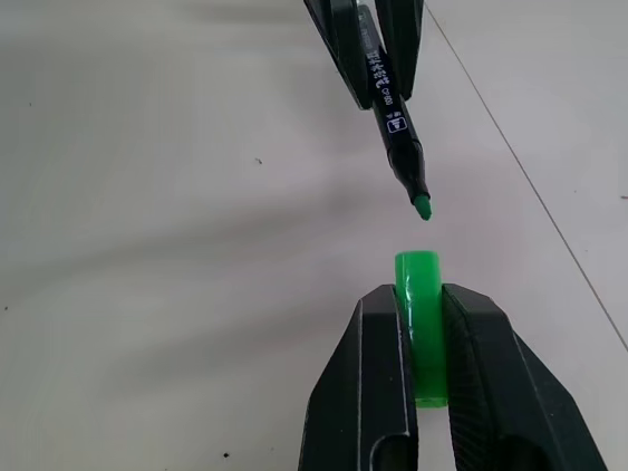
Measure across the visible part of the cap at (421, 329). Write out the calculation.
Actual span ~ 3.3 cm
Edge pixels: (416, 251), (426, 407)
Span in pixels = sqrt((426 - 416)**2 + (407 - 251)**2) = 156 px
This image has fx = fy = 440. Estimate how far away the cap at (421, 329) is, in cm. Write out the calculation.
Distance = focal length * actual span / span in pixels = 440 * 3.3 / 156 = 9.3 cm
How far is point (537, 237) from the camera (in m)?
0.259
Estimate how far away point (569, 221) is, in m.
0.275
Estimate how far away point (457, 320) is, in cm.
7.8
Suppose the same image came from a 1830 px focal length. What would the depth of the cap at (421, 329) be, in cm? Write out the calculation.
Distance = focal length * actual span / span in pixels = 1830 * 3.3 / 156 = 38.7 cm
